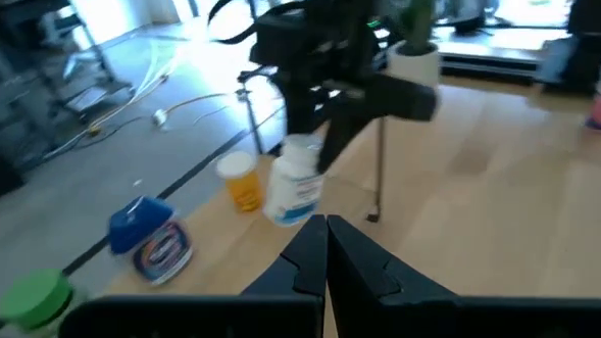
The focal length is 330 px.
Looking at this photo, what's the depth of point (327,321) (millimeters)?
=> 337 mm
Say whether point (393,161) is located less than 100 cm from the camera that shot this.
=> Yes
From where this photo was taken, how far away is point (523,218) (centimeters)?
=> 40.2 cm
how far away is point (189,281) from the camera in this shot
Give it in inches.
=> 13.6 in
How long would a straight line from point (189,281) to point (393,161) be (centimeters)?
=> 35.3 cm
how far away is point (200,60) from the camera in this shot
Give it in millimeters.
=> 3692 mm
